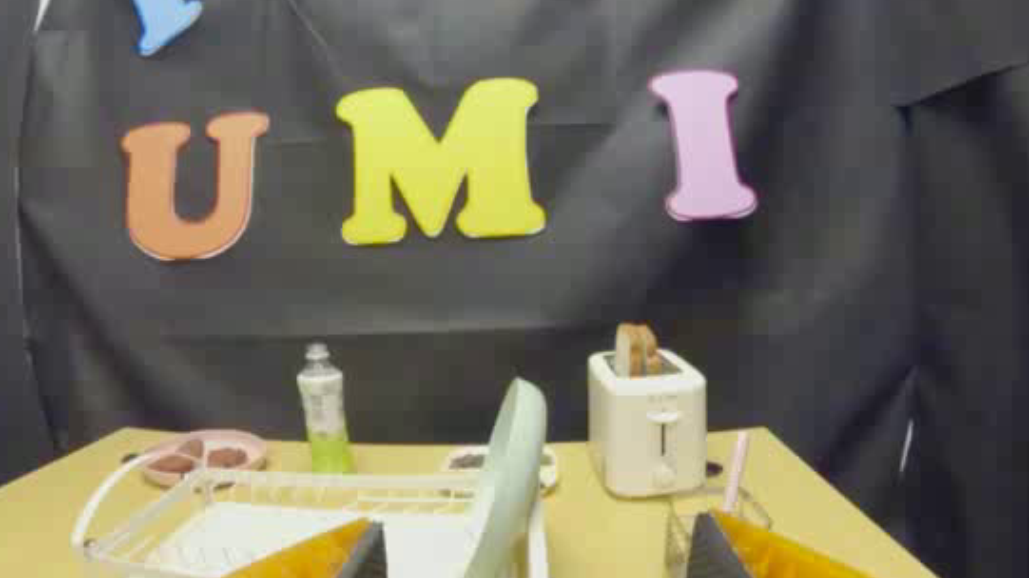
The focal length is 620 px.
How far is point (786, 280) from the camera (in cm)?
101.5
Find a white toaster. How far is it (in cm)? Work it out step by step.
Location: (649, 426)
Edges: (591, 424), (707, 420)
Size in pixels = sqrt((707 - 591)^2 + (424 - 420)^2) = 116 px
Physical size: about 13.4 cm
Distance = focal length * physical size / size in pixels = 620 * 13.4 / 116 = 71.6 cm
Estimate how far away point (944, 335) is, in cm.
88.2
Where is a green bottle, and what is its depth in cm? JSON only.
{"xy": [324, 407], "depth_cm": 75.0}
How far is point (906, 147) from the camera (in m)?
0.978
